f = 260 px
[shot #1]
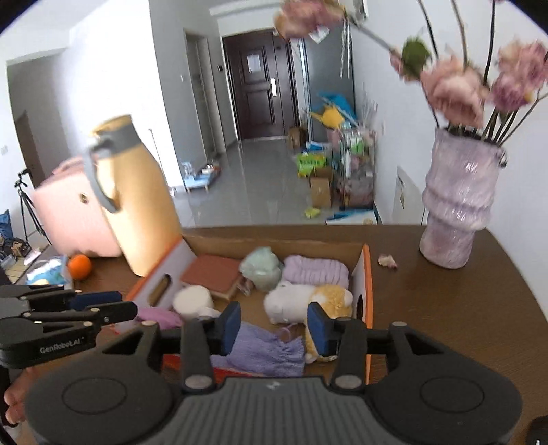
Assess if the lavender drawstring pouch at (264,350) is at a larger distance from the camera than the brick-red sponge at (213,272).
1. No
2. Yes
1. No
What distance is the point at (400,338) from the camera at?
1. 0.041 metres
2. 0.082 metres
2. 0.082 metres
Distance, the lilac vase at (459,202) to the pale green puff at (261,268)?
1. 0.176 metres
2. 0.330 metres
2. 0.330 metres
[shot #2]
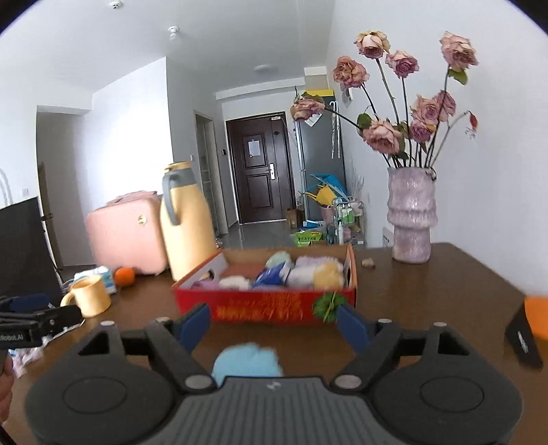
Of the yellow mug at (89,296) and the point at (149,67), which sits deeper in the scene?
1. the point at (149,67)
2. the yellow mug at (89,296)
1. the point at (149,67)
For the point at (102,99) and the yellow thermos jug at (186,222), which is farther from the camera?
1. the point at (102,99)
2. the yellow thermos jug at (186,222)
1. the point at (102,99)
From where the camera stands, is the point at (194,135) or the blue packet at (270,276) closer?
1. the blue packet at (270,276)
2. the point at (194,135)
1. the blue packet at (270,276)
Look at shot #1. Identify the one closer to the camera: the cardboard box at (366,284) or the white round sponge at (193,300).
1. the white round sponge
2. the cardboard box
2. the cardboard box
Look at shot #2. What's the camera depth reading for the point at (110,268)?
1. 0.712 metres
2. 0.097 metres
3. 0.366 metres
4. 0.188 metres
1. 0.712 metres
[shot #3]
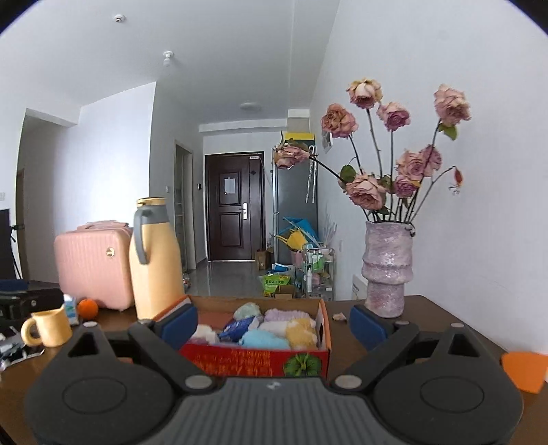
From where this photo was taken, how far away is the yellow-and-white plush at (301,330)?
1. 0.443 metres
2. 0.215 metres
1. 0.443 metres
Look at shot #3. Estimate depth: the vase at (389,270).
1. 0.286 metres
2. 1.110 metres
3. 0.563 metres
3. 0.563 metres
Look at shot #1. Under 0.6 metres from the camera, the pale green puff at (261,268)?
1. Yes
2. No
1. Yes
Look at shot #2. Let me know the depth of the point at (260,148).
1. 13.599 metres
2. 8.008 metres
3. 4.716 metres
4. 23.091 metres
3. 4.716 metres
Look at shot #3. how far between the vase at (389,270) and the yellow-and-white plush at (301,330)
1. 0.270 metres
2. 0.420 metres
1. 0.270 metres
